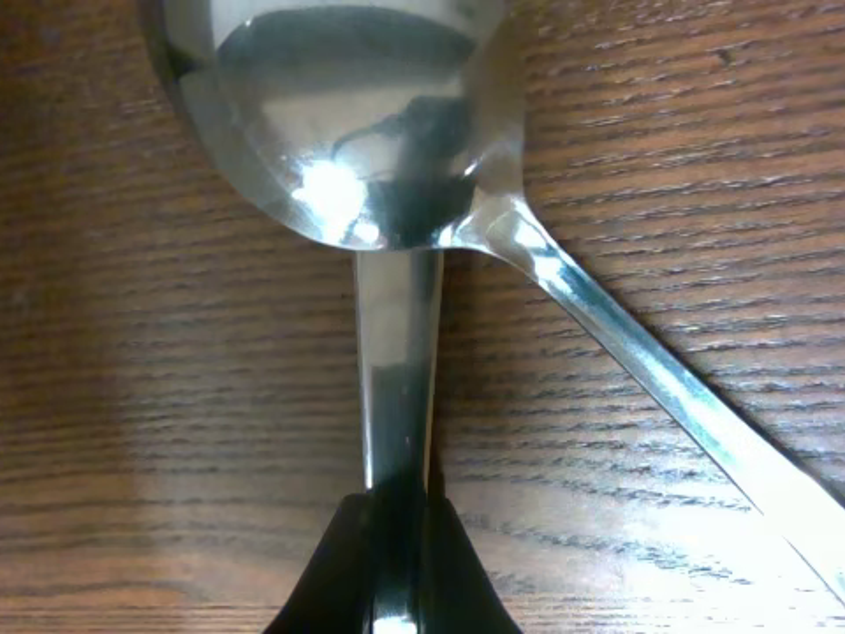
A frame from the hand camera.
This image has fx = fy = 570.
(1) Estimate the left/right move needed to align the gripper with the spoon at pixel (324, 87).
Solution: left by 0.9 cm
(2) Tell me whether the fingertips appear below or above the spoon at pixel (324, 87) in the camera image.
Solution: below
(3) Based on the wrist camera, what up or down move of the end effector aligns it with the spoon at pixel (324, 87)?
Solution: up by 6.7 cm
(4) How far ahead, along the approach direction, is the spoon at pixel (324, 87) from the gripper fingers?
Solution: approximately 1.3 cm
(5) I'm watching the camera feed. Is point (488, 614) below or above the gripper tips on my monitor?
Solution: below
